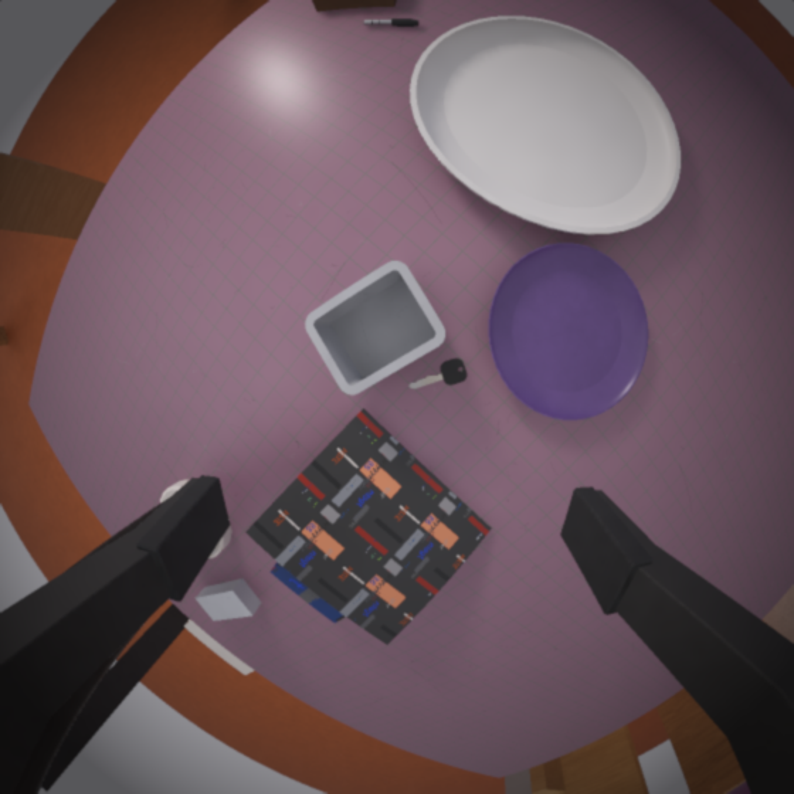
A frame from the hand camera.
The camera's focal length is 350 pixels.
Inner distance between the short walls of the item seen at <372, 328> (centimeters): 6.7 centimetres
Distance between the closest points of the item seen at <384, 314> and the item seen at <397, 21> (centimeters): 27.5 centimetres
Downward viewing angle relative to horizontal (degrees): 77°
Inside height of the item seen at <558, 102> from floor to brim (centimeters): 1.9 centimetres
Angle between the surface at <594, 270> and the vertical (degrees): 64°
